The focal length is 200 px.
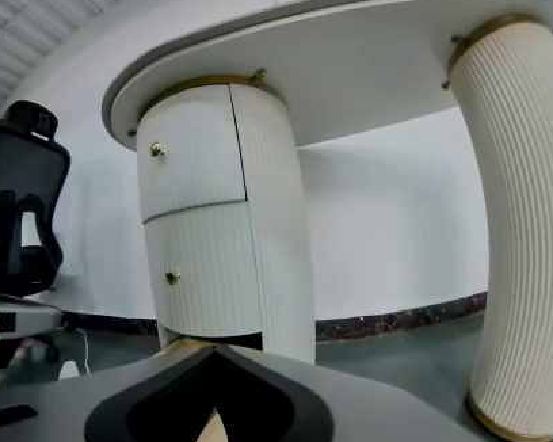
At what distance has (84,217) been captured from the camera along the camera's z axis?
729 millimetres

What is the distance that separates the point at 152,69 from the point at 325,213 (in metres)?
0.629

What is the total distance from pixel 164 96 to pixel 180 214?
0.234 metres

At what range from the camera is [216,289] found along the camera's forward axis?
295 mm

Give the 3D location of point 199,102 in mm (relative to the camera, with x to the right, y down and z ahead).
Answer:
(-120, -206, 310)

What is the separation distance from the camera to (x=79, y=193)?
74.0 centimetres

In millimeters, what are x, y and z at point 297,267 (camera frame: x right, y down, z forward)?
(38, 81, 361)

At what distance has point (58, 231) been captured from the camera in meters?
0.721

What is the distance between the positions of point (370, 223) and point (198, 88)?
656mm

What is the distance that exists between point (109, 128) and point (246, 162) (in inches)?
14.05

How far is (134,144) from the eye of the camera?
1.477 ft

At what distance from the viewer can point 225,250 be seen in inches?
11.92

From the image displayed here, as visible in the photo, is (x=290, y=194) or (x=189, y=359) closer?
(x=189, y=359)

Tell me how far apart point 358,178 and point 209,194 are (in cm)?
60.0

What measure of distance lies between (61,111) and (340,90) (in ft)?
5.139

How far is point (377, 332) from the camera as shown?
67.8 centimetres

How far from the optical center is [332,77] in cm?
38.0

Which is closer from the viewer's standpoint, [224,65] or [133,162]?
[224,65]

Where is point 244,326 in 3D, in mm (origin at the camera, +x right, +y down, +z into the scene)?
(-45, 168, 300)

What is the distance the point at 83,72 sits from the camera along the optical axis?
0.796 m

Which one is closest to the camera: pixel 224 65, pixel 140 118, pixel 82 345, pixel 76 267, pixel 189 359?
pixel 189 359

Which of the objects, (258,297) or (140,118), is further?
(140,118)

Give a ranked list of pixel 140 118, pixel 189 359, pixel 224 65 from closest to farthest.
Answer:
pixel 189 359 → pixel 224 65 → pixel 140 118
